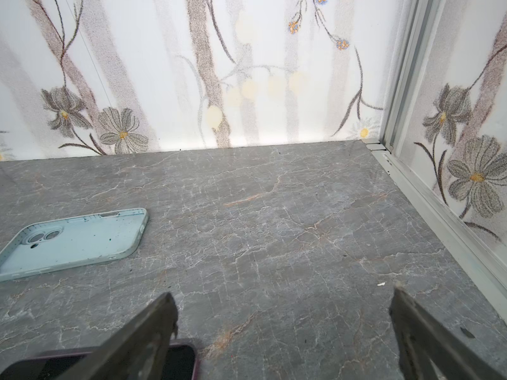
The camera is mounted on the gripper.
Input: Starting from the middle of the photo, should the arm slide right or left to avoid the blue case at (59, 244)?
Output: Right
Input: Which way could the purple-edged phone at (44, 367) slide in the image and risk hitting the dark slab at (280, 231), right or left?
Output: Right
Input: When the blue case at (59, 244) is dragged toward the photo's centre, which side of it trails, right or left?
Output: Left
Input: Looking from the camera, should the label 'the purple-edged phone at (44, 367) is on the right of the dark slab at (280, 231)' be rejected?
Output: Yes
